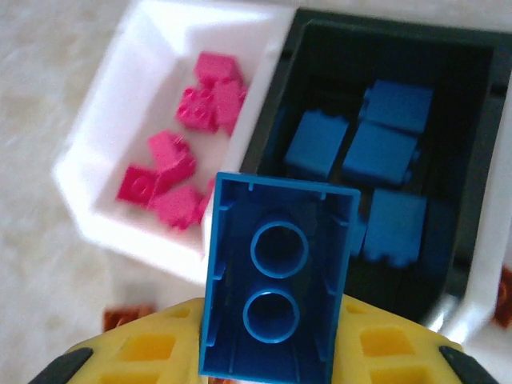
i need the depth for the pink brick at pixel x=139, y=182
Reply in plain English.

The pink brick at pixel x=139, y=182 has a depth from the camera of 248 mm.

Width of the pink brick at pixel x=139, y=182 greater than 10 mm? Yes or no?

Yes.

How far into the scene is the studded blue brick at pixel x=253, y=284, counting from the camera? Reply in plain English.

The depth of the studded blue brick at pixel x=253, y=284 is 82 mm.

